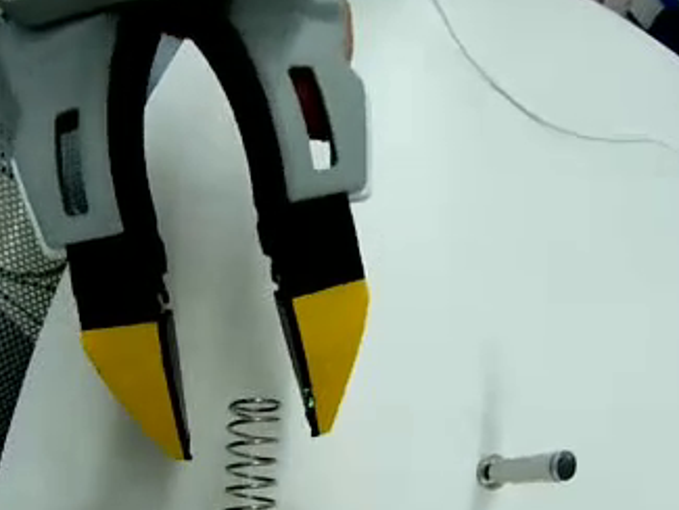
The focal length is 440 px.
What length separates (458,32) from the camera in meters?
0.356

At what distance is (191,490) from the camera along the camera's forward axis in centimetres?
15.6

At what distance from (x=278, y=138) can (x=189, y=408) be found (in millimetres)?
128

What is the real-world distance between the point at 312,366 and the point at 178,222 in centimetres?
13.6

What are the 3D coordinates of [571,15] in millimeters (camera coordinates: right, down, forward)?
(317, -318, 460)

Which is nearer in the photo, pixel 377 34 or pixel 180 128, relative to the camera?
pixel 180 128

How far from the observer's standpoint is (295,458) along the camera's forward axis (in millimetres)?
171

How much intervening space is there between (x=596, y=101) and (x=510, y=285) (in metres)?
0.259

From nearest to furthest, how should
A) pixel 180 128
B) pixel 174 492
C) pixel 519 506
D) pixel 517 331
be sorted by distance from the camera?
pixel 174 492 → pixel 519 506 → pixel 517 331 → pixel 180 128

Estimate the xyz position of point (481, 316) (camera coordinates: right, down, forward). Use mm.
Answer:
(74, 29, 219)

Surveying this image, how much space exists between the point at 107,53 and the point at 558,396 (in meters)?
0.241

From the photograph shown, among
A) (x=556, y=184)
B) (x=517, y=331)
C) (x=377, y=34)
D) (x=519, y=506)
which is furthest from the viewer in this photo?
(x=377, y=34)

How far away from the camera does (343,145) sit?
10.5 cm

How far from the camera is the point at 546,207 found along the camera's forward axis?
10.49 inches

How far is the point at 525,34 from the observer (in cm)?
38.8

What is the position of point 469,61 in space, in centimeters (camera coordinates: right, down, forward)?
(11.2, -16.1, 33.3)

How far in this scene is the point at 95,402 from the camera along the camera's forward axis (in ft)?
0.542

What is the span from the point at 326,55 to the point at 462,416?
0.164 m

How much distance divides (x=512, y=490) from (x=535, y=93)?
0.986ft

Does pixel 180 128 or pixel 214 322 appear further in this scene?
pixel 180 128

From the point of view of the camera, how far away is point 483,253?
239 mm

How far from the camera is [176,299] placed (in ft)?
0.641

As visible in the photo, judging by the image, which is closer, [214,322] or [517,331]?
[214,322]
